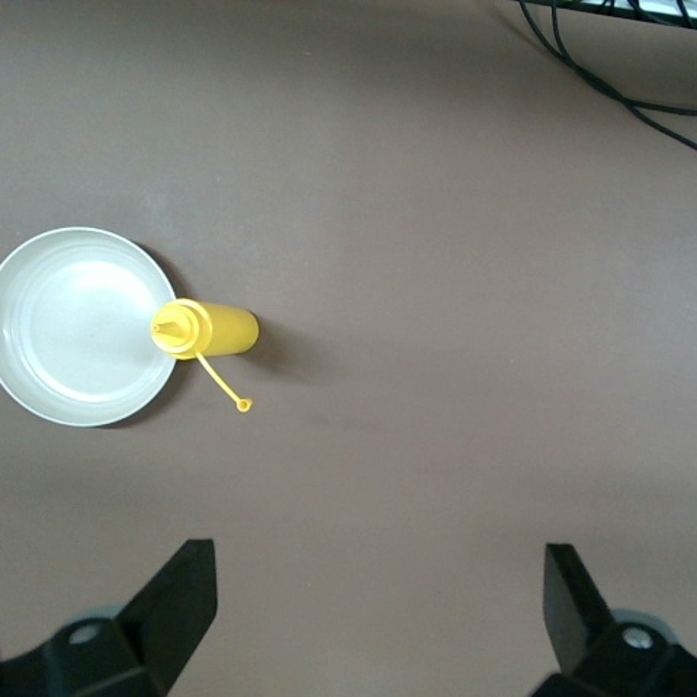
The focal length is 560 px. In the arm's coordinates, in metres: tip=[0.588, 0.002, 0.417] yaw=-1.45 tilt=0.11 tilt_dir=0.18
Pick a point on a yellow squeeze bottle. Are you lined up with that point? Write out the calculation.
Yellow squeeze bottle: pixel (204, 328)
Where the gripper would land: (410, 403)
Error right in the picture ≈ -0.155 m
Error up in the picture ≈ 0.075 m
Picture right, in the arm's axes = (cos(yaw), sin(yaw)) = (cos(-1.45), sin(-1.45)) = (0.121, -0.993)
Picture up, in the arm's axes = (-sin(yaw), cos(yaw)) = (0.993, 0.121)
Move = error right · picture right + error up · picture up = -0.155 · (0.121, -0.993) + 0.075 · (0.993, 0.121) = (0.056, 0.163) m
Goal = tip + move = (0.588, 0.002) + (0.056, 0.163) = (0.644, 0.165) m
Length of the move = √(0.056² + 0.163²) = 0.172 m
Lined up (within 0.02 m)? 0.172 ≥ 0.02, so no
